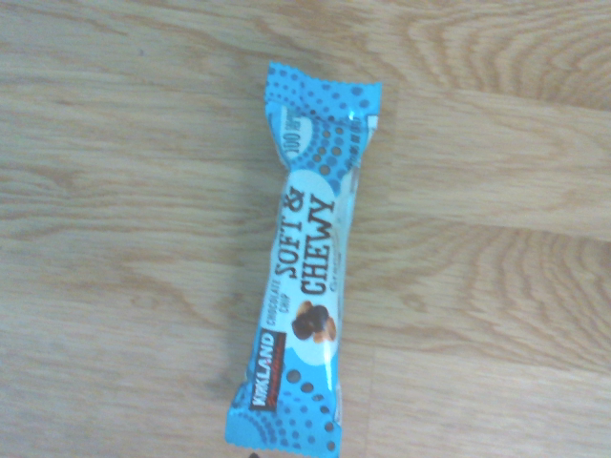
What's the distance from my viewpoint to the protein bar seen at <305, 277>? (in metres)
~0.195 metres
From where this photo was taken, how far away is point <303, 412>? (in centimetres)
~19.9 centimetres
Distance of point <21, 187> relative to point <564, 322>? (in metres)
~0.210 metres
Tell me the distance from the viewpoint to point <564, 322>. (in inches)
~9.0 inches
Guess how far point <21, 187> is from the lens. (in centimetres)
~21.0 centimetres
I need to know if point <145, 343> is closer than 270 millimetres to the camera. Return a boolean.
True
